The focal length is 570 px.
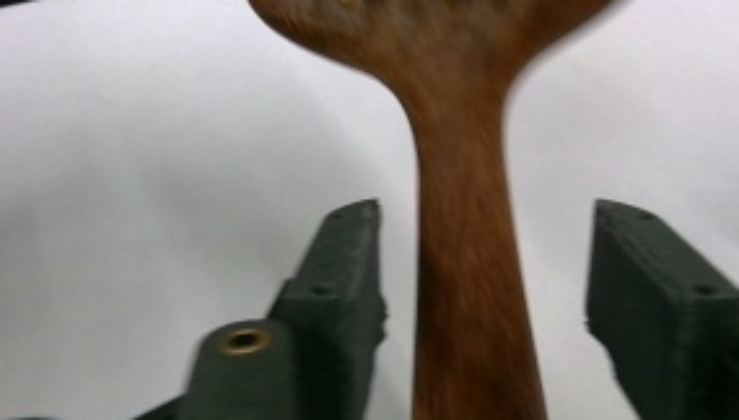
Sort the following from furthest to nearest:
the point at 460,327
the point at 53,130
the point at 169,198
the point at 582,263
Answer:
the point at 53,130, the point at 169,198, the point at 582,263, the point at 460,327

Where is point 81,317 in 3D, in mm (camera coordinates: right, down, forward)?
(-101, 38, 213)

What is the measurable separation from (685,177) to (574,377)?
114 mm

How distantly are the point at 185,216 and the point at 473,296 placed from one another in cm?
18.5

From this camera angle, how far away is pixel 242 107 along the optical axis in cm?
29.2

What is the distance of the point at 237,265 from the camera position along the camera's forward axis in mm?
223

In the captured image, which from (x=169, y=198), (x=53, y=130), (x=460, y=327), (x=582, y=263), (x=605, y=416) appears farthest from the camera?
(x=53, y=130)

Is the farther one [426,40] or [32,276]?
[32,276]

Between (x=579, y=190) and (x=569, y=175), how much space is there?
0.033ft

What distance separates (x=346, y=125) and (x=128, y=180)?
9.9 cm

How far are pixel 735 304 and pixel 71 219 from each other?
249 millimetres

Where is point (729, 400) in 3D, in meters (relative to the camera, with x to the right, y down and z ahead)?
(0.042, 0.022, 0.061)

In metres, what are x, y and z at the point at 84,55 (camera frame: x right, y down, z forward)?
(-0.158, -0.086, 0.335)

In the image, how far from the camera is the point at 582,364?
0.181 m

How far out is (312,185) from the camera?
25.1cm

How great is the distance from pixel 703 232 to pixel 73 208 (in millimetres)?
260

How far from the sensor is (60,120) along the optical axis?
0.968ft

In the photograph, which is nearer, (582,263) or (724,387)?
(724,387)

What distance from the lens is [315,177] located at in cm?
25.4

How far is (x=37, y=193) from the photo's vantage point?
260 mm

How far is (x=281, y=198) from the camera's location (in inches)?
9.70

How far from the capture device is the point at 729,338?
61mm

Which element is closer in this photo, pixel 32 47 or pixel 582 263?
pixel 582 263
